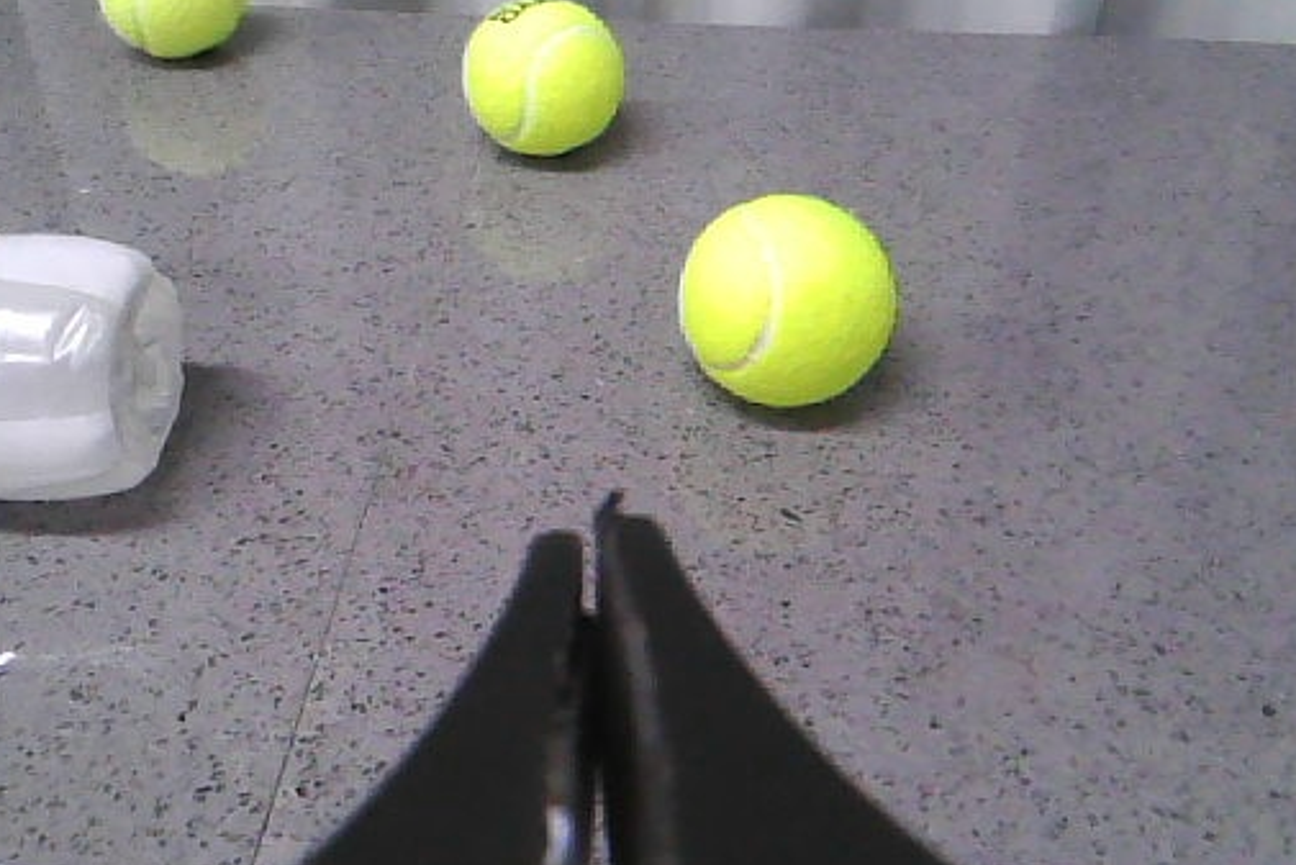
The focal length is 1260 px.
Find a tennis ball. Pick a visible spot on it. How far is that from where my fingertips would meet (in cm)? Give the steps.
Where the fingertips would meet: pixel (606, 620), depth ≈ 11.7 cm
Tennis ball: pixel (784, 283), depth ≈ 37.0 cm
Ahead = object depth - fingertip depth = 37.0 - 11.7 = 25.3 cm
Right of the fingertips ≈ 5.8 cm
Down from the fingertips ≈ -2.9 cm
Total distance = sqrt(ahead^2 + right^2 + down^2) = sqrt(25.3^2 + 5.8^2 + (-2.9)^2) = 26.1 cm
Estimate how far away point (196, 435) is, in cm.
39.0
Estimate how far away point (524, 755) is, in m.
0.077
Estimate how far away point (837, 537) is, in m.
0.357
